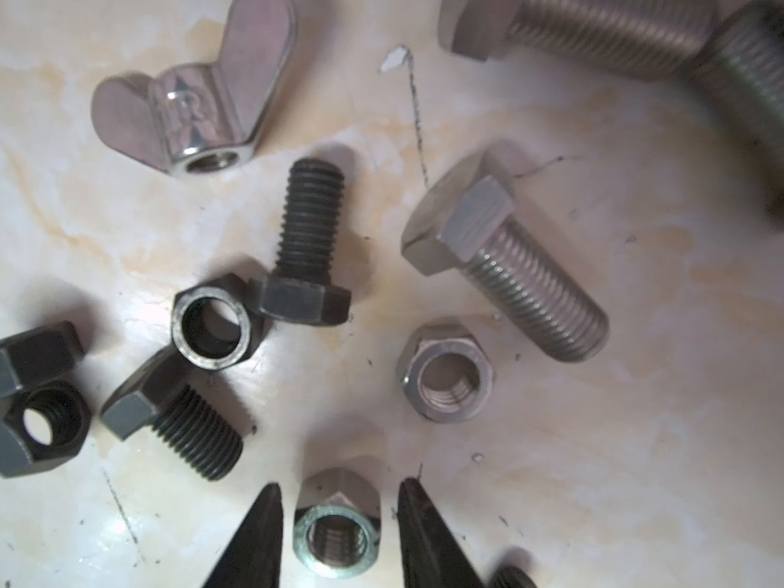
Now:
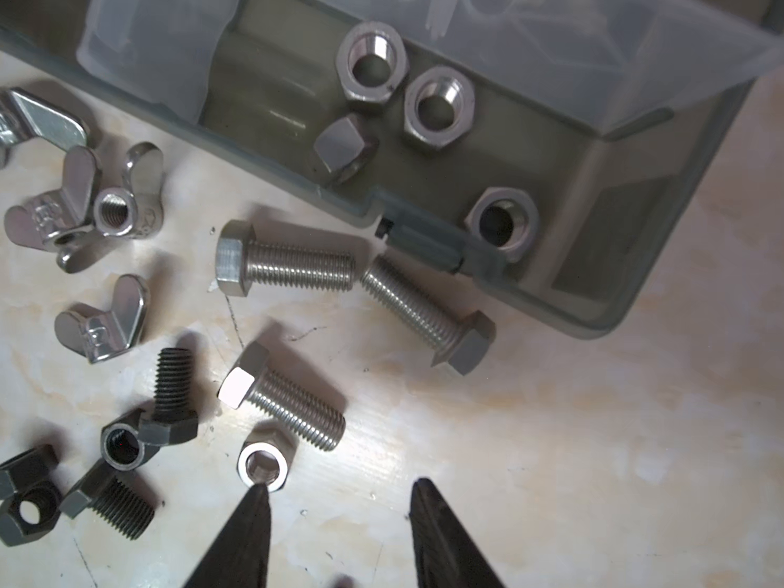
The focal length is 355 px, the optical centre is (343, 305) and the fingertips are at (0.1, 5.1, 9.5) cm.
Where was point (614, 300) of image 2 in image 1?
out of view
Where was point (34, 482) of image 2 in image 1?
[47, 378]
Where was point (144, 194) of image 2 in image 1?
out of view
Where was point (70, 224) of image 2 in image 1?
out of view
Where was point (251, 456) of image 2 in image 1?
[438, 358]
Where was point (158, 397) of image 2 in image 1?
[291, 241]
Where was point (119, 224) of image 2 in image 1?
out of view
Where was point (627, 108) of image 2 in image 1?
out of view
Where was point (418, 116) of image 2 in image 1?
out of view
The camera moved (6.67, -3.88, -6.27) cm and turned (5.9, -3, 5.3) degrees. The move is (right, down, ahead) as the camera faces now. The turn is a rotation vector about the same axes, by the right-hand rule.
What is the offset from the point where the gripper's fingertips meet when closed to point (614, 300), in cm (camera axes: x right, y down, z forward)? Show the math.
Same point in image 1: out of view, so can't triangulate
Estimated depth: about 9.5 cm
Right of the camera = (x - centre x) * depth / focal length = (614 - 343) * 9.5 / 355 = 7.3 cm
Down from the camera = (y - centre y) * depth / focal length = (300 - 305) * 9.5 / 355 = -0.1 cm
Offset = (right, down, depth) - fingertips = (7.3, -0.1, 9.5) - (0.1, 5.1, 9.5) = (7.2, -5.2, 0.0) cm
Between the fingers? no
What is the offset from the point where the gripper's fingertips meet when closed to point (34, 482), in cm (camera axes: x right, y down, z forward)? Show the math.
Same point in image 1: (47, 378)
Lens distortion: small
Corrected for the turn = (47, 378) rotated by (-5.9, 3, -5.3) degrees = (78, 439)
Parallax in x = 78 - 34 = 44 px
Pixels from centre = 78 - 343 = -265 px
Depth = (focal length * move right - pixels from centre * move ahead) / parallax = (355 * 6.67 - (-265) * (-6.27)) / 44 = (2367.85 - 1661.55) / 44 = 706.3 / 44 = 16.1 cm
Right of the camera: about -14.1 cm
Down from the camera: about 7.5 cm
Offset = (right, down, depth) - fingertips = (-14.1, 7.5, 16.1) - (0.1, 5.1, 9.5) = (-14.2, 2.4, 6.6) cm
Between the fingers? no
